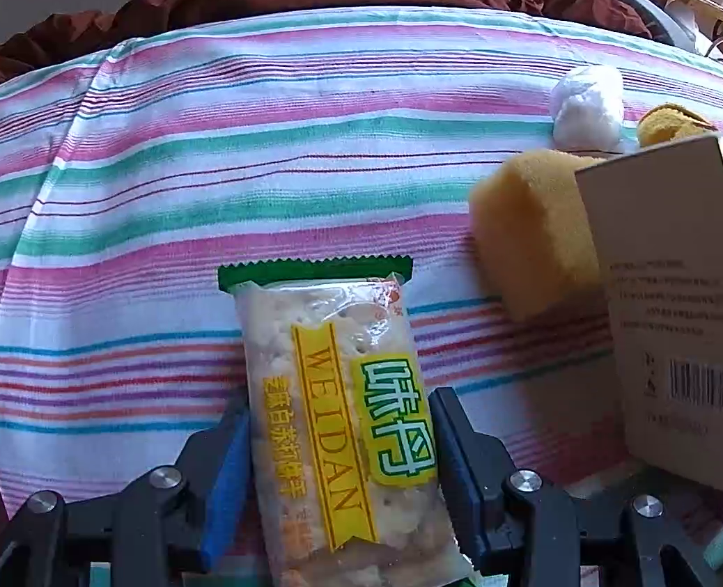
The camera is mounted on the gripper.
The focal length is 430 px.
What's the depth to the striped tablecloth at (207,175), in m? 0.174 m
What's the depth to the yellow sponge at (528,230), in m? 0.130 m
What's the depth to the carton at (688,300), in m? 0.084 m
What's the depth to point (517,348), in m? 0.141 m
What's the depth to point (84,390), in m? 0.124 m
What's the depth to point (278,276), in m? 0.123 m
